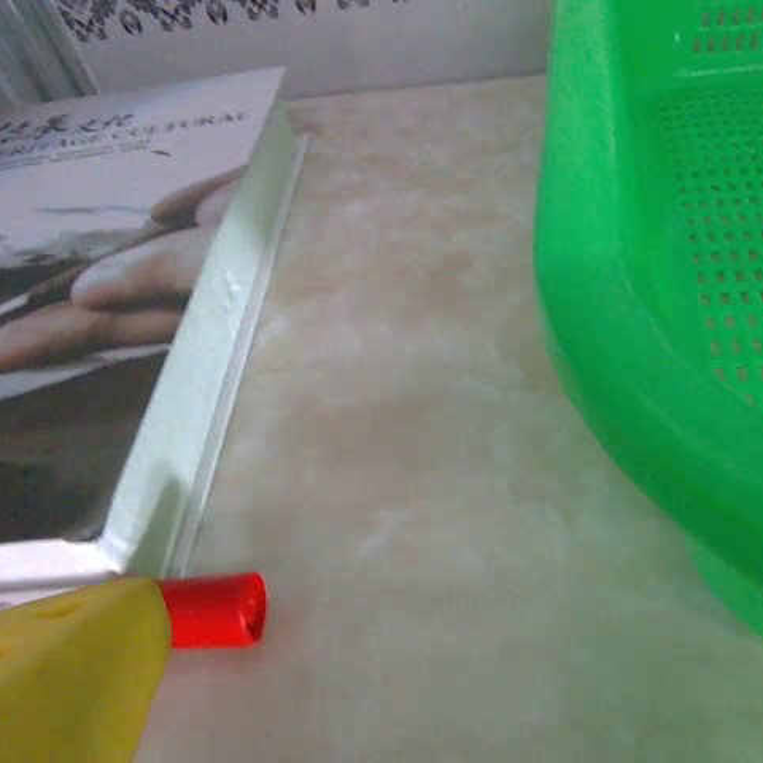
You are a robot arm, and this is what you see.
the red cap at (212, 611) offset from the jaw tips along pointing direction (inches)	1.7
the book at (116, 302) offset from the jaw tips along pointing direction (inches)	4.8
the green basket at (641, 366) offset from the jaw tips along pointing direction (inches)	0.3
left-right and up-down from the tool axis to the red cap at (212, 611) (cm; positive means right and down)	(-6.4, 4.3)
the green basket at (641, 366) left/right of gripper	right
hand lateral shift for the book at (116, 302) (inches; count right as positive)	-4.6
